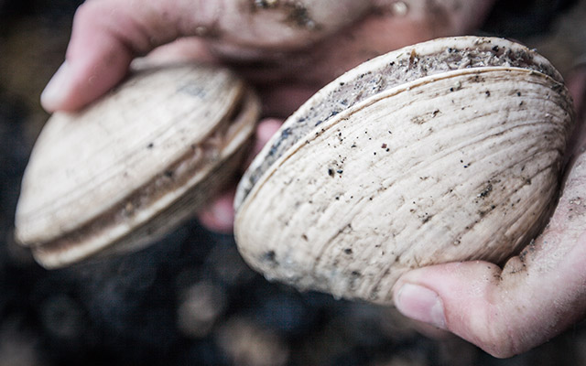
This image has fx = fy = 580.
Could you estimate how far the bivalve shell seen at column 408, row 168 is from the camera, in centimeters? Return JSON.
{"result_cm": 15.2}
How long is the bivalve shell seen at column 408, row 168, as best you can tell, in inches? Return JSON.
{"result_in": 3.9}
